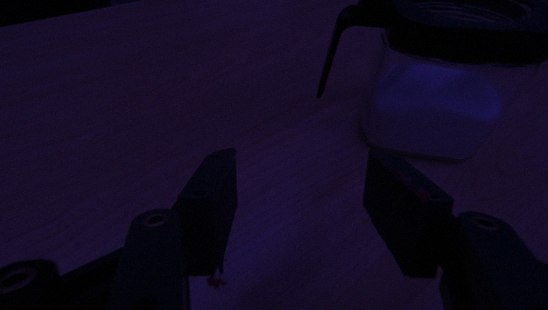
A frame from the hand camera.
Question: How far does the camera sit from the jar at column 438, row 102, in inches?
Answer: 5.9 in

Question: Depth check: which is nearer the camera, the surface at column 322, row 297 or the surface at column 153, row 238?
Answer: the surface at column 153, row 238

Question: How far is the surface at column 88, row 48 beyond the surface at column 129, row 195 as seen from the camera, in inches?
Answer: 5.2 in

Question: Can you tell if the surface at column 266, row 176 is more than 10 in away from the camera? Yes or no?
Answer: no

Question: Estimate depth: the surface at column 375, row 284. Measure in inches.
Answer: 4.9 in

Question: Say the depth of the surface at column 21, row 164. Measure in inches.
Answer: 6.9 in

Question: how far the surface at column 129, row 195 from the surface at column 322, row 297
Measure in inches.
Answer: 4.6 in

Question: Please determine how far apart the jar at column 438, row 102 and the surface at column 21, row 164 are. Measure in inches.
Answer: 9.9 in

